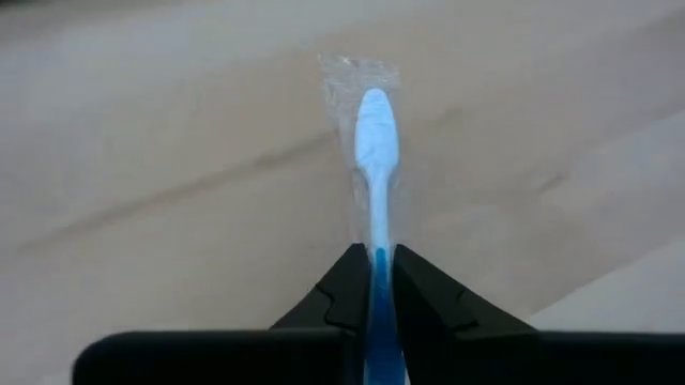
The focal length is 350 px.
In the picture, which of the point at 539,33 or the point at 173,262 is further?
the point at 539,33

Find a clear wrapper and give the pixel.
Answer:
[375, 182]

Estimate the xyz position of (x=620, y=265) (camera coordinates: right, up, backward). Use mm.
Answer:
(107, -27, -134)

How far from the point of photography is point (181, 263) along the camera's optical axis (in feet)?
0.393

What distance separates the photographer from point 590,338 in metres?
0.035

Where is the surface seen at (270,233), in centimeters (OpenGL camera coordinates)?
(-2.7, -1.4, -12.6)

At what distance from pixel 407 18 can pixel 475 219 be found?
10.5 cm

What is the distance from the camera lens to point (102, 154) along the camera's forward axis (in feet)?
0.431

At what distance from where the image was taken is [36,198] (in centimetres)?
12.3

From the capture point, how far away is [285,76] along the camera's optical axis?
152 millimetres

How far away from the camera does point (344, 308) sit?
6.6 centimetres

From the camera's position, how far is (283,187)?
0.133 m

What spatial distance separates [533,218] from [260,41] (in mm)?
140

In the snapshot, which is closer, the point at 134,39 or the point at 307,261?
the point at 307,261

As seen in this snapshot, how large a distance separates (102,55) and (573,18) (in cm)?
23.0

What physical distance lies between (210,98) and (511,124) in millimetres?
131

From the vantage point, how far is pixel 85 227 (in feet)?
0.398

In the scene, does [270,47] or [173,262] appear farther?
[270,47]
